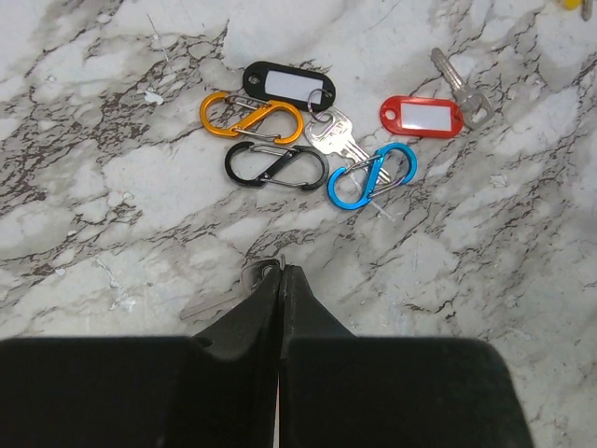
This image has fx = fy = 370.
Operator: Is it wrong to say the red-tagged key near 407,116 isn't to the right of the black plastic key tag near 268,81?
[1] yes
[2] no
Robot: 1
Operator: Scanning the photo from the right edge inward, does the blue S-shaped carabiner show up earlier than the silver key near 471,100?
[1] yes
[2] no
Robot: 2
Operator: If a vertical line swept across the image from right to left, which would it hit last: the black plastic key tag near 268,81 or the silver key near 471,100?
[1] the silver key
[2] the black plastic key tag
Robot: 2
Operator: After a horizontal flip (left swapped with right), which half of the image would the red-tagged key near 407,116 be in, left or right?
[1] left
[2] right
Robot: 1
